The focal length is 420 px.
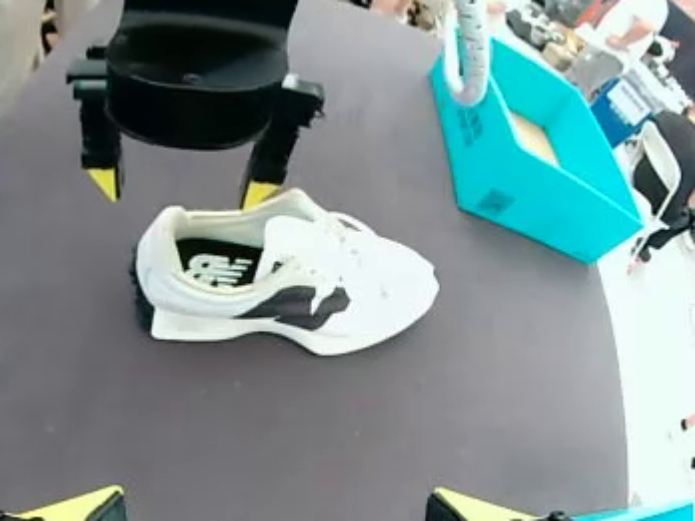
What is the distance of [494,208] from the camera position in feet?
1.88

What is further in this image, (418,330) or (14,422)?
(418,330)

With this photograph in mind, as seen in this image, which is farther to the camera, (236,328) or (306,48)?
(306,48)

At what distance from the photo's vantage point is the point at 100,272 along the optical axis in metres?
0.35

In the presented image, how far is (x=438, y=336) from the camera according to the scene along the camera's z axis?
18.08 inches

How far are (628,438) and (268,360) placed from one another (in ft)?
1.90

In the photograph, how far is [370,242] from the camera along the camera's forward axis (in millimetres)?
386

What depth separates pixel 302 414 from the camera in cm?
35.8

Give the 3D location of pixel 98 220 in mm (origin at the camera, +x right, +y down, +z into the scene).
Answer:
(-251, -51, 379)

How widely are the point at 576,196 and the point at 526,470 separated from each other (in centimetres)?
36.7

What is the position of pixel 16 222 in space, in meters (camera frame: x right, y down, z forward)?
(-0.340, -0.059, 0.343)

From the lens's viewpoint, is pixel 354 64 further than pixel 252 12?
Yes

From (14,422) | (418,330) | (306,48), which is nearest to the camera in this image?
(14,422)

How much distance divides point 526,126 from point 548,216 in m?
0.34

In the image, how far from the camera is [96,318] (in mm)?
330

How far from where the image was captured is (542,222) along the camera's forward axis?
1.922 feet

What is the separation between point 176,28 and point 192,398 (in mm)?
294

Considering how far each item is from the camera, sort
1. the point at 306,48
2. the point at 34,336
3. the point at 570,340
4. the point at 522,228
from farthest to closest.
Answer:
the point at 306,48, the point at 522,228, the point at 570,340, the point at 34,336

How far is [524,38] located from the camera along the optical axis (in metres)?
3.76

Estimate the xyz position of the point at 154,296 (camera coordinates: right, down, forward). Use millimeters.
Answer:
(-148, 24, 300)

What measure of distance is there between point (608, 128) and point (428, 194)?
2.16 meters

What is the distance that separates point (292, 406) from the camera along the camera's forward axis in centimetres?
35.9

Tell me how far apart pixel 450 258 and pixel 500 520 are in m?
0.46
